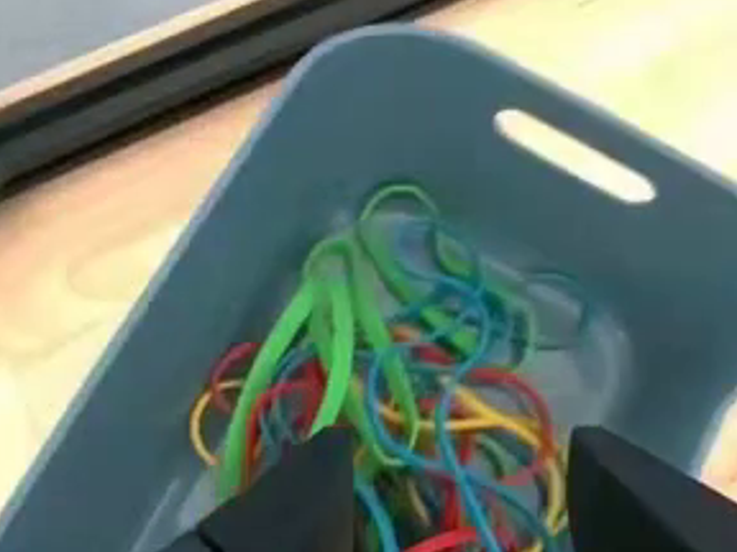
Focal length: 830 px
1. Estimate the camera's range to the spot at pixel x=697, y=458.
21.5 centimetres.
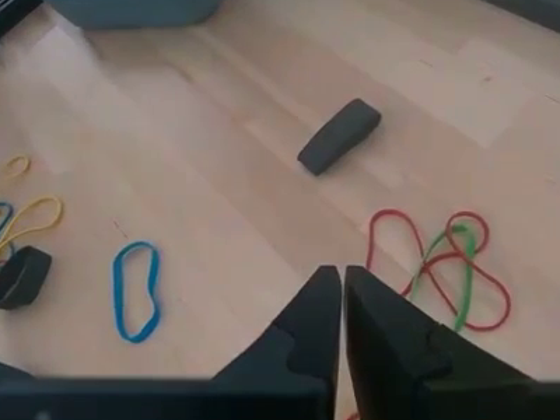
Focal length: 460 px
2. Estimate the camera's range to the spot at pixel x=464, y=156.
28.7 centimetres.
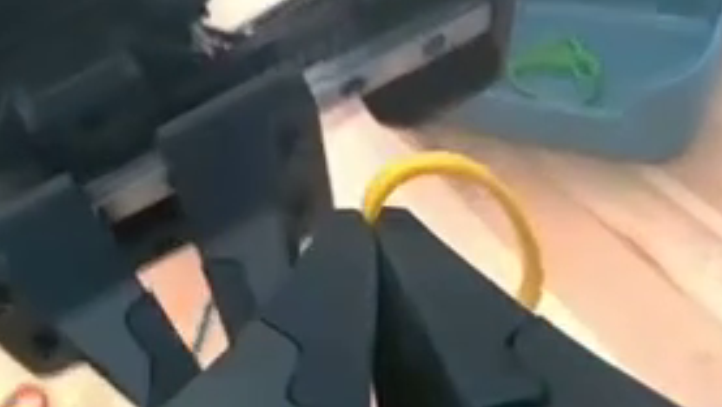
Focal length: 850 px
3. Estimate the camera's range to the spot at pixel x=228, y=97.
15.1 centimetres.
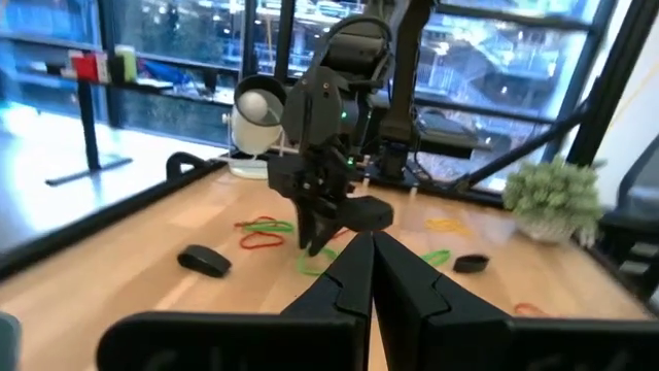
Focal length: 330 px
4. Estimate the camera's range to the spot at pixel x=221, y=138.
368.0 centimetres.
